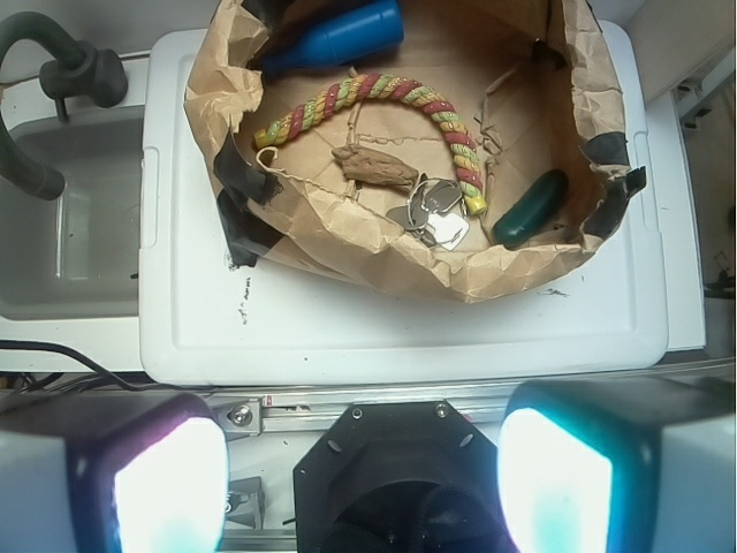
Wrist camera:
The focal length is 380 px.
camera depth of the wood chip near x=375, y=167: 28 cm.
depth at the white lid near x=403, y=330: 29 cm.
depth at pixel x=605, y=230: 19 cm.
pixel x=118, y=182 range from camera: 35 cm.
